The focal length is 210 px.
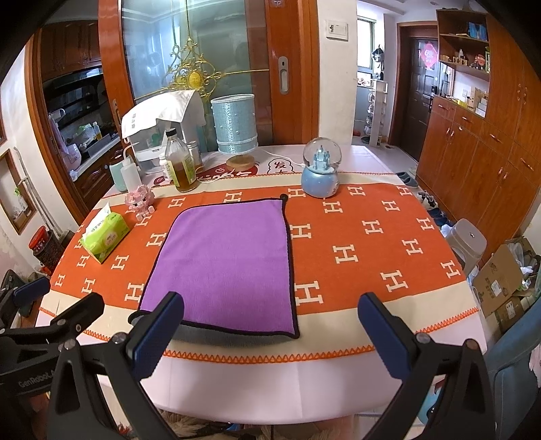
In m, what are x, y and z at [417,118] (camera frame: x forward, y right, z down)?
(2.071, 2.099, -1.634)

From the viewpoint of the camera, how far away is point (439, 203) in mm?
1537

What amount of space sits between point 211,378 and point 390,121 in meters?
3.581

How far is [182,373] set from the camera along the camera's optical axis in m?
0.245

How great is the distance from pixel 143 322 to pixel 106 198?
33.72 inches

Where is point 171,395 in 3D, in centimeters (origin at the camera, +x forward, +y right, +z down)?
(21.6, -15.4, 25.0)

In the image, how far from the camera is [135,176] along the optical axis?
610 mm

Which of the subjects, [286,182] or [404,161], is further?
[404,161]

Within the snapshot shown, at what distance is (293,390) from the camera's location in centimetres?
22.8

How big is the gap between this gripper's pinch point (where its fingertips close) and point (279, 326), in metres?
0.203

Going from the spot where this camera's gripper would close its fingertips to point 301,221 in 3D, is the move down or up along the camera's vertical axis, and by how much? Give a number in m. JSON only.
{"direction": "up", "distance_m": 0.062}

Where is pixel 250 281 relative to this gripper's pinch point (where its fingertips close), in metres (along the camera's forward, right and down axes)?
(0.233, -0.039, 0.051)

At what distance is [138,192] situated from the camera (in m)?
0.489

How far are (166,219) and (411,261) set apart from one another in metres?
0.607

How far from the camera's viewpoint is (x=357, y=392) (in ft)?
0.700

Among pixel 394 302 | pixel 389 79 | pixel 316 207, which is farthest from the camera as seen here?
pixel 389 79

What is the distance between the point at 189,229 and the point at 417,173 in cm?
239.6

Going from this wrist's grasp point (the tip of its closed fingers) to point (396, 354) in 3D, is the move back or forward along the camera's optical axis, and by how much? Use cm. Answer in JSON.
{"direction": "back", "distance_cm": 6.2}

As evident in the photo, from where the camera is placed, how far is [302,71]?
0.608 meters

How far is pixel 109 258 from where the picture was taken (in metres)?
0.415

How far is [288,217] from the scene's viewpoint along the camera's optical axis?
48.5 centimetres

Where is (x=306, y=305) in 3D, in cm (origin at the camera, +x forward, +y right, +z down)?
(32.6, 5.8, 12.1)

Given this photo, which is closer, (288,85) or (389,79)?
(288,85)

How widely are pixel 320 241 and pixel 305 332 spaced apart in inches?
7.78

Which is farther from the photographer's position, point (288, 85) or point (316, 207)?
point (288, 85)

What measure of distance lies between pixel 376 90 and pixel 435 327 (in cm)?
308.1

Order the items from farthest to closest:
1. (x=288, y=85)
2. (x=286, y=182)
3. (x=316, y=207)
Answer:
(x=288, y=85)
(x=286, y=182)
(x=316, y=207)
